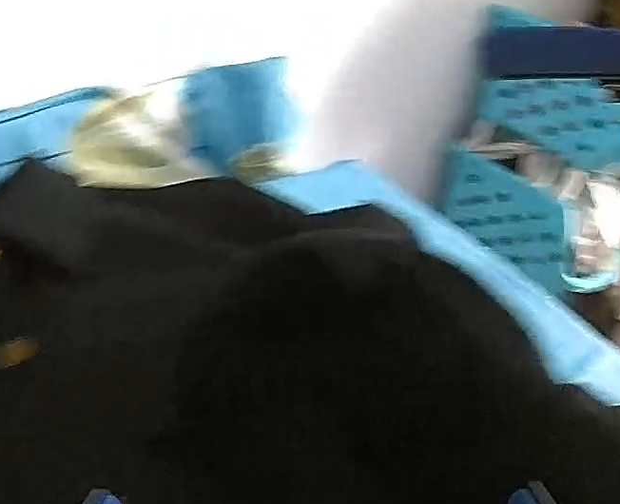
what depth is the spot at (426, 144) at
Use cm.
73.0 centimeters

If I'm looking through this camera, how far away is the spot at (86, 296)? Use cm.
24.3 centimeters

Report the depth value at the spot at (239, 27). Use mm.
435 millimeters

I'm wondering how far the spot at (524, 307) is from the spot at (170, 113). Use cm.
27.6 centimeters

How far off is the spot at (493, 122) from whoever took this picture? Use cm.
73.1 centimeters

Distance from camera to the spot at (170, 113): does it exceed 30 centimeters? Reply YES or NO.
YES

